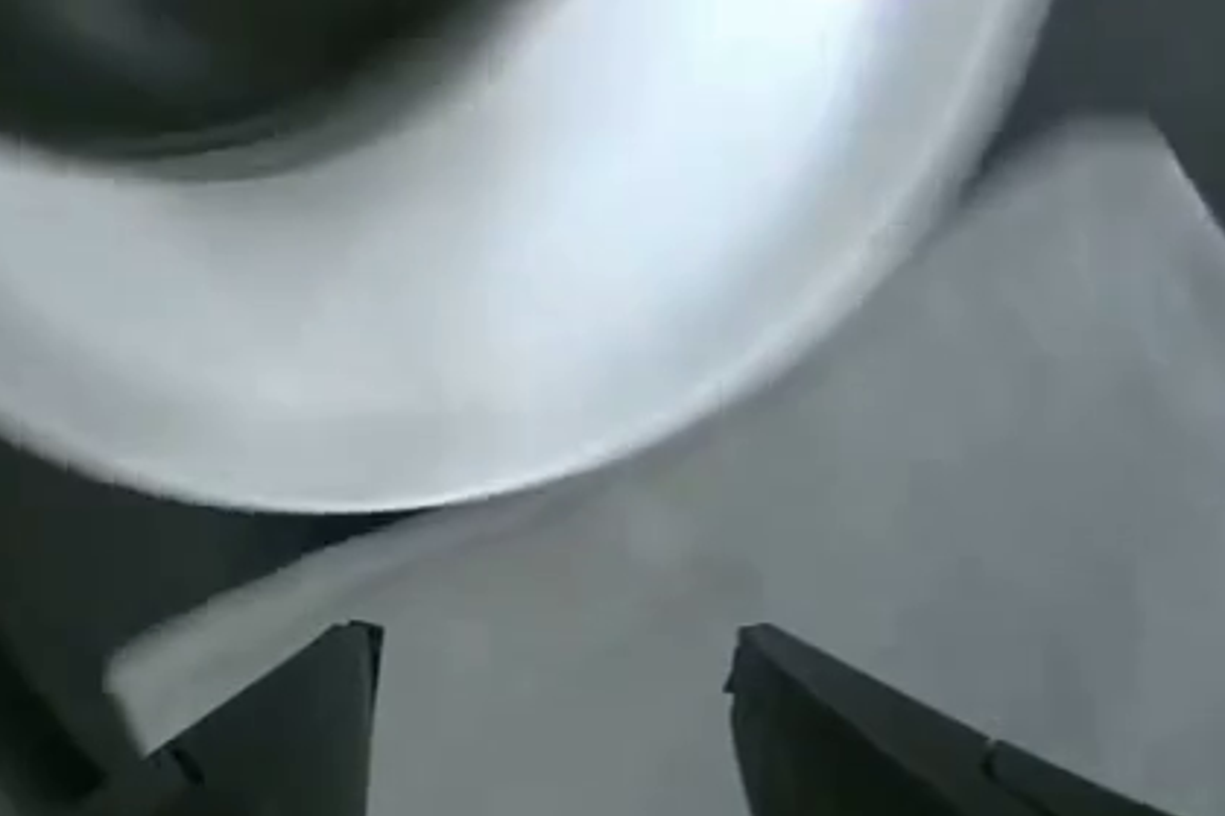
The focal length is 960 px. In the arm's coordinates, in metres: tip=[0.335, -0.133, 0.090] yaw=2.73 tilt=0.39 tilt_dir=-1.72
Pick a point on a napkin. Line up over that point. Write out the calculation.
Napkin: pixel (957, 519)
Where the gripper would land: (582, 610)
Offset right in the image ~ 0.079 m
Offset up in the image ~ 0.020 m
Image right, in the arm's axes = (cos(yaw), sin(yaw)) = (cos(2.73), sin(2.73)) = (-0.916, 0.400)
Image up, in the arm's axes = (-sin(yaw), cos(yaw)) = (-0.400, -0.916)
Move = offset right * image right + offset up * image up = 0.079 * (-0.916, 0.400) + 0.020 * (-0.400, -0.916) = (-0.080, 0.013) m
Target = tip + move = (0.335, -0.133) + (-0.080, 0.013) = (0.255, -0.120) m
Distance to move = sqrt((-0.080)**2 + 0.013**2) = 0.081 m
Lined up already (within 0.02 m)? 0.081 >= 0.02, so no
